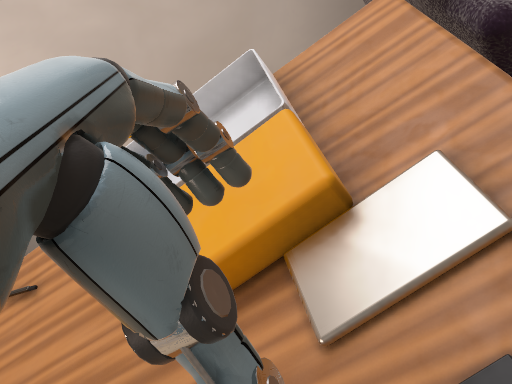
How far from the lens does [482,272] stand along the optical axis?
0.35 m

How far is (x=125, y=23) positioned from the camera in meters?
1.49

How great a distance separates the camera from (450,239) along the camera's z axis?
0.37m

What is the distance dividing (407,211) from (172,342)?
0.33m

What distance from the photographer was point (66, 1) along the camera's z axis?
4.652 feet

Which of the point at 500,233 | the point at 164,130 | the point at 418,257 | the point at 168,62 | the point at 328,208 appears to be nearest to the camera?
the point at 164,130

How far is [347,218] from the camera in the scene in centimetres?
44.6

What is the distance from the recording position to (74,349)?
59.4cm

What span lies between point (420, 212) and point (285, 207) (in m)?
0.12

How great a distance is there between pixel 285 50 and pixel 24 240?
1650 mm

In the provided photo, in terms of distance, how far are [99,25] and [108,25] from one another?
1.06 inches

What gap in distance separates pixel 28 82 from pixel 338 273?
34.7 centimetres

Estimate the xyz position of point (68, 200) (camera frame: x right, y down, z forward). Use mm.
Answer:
(-39, 2, 100)

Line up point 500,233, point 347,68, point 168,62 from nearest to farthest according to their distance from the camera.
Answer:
point 500,233 < point 347,68 < point 168,62

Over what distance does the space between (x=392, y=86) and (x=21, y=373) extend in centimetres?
59.8

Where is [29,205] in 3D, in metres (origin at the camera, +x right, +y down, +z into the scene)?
(-0.040, 0.002, 0.084)

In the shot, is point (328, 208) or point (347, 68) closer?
point (328, 208)

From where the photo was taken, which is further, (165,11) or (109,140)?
(165,11)

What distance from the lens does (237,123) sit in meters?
0.68

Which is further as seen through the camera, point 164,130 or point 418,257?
point 418,257

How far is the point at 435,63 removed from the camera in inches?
20.50

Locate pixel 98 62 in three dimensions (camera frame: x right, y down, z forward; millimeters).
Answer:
(-45, -37, 136)

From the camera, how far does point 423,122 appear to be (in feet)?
1.57
